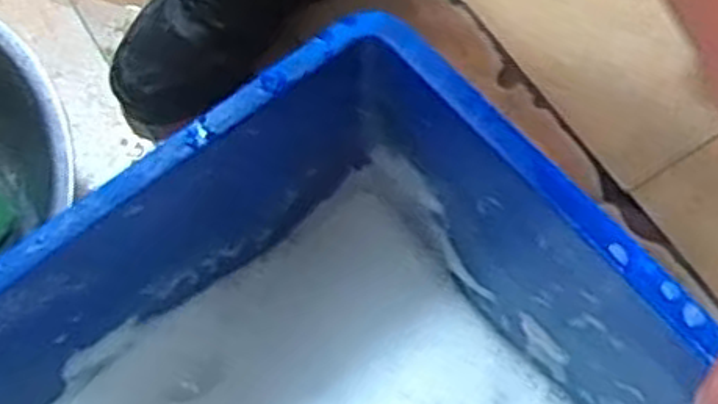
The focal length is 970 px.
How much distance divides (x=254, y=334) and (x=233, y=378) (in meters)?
0.032

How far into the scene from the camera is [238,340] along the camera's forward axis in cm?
65.8

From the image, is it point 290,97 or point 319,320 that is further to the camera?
point 319,320

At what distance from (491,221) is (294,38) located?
0.365m

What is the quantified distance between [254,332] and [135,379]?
0.084 metres

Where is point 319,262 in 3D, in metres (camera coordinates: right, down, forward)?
(-0.028, 0.042, 0.683)

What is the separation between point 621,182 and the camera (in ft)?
2.559

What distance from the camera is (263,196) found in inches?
24.20

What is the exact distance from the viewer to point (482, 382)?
2.152 feet

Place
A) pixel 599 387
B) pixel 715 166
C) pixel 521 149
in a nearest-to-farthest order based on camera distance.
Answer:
pixel 521 149, pixel 599 387, pixel 715 166

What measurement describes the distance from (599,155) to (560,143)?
0.033 m

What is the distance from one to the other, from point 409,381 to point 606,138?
0.900 feet

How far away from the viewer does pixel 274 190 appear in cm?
61.7

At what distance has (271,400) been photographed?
0.647 meters

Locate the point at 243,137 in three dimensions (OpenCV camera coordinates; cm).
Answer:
(-6.5, -3.6, 54.0)

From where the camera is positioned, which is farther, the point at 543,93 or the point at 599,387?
the point at 543,93

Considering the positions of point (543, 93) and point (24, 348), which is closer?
point (24, 348)

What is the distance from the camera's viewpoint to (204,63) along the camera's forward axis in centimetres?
76.7

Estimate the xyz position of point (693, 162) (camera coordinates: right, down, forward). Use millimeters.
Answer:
(267, -32, 789)

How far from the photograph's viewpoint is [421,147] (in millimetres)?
603

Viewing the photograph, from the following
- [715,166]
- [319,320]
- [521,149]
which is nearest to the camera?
[521,149]

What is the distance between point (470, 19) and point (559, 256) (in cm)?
36.0

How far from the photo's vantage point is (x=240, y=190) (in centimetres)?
58.8
